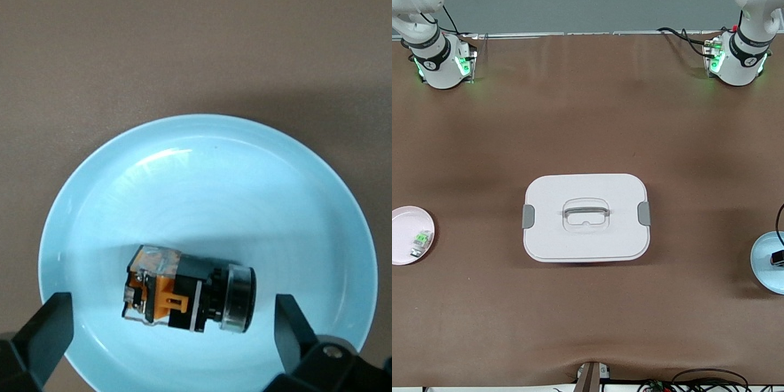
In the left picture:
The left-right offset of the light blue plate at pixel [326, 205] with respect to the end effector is 8.0 centimetres to the right.
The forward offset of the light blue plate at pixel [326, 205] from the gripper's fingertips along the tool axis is 2.3 centimetres.
